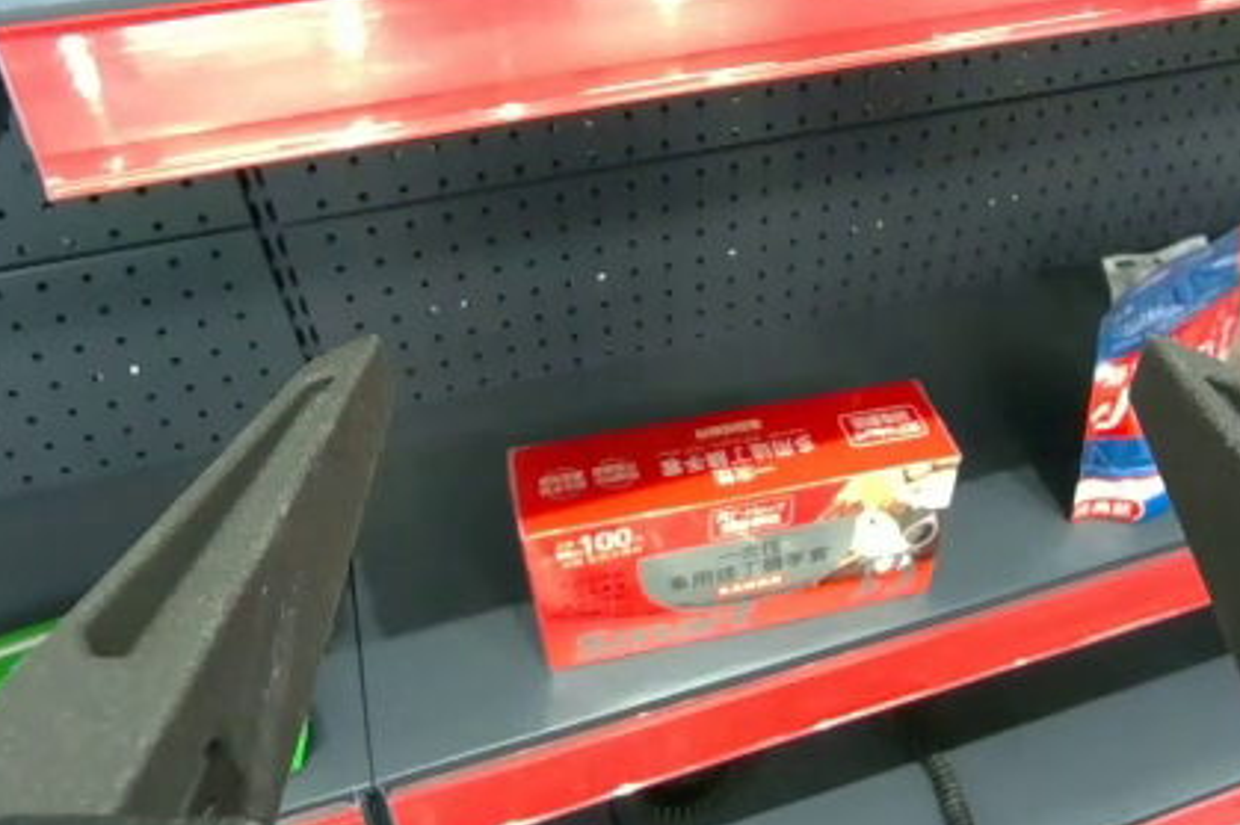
How long is the red box, measured along its longest visible side (centimeters)? Round it. Number only.
=> 23
Work out how far the red box is from the camera's viewpoint. [centimeters] Round it. Number only.
=> 51
